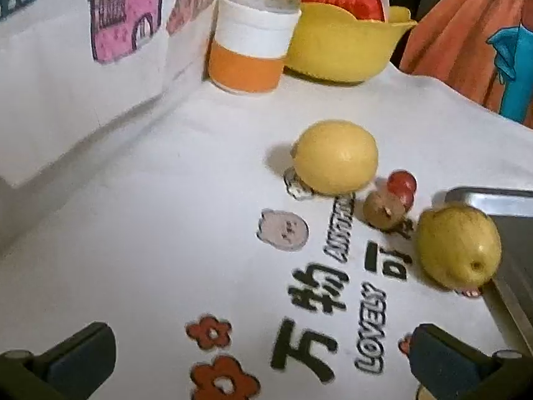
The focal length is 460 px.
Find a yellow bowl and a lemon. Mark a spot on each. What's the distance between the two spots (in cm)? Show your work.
Yellow bowl: pixel (336, 46), depth ≈ 48.8 cm
Lemon: pixel (336, 156), depth ≈ 31.0 cm
Offset in the image plane ≈ 15.3 cm
Depth offset = 48.8 - 31.0 = 17.8 cm
Distance = sqrt(offset in the image plane^2 + depth offset^2) = sqrt(15.3^2 + 17.8^2) = 23.5 cm
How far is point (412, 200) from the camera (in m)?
0.33
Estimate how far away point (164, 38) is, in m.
0.31
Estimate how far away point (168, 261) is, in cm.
24.9
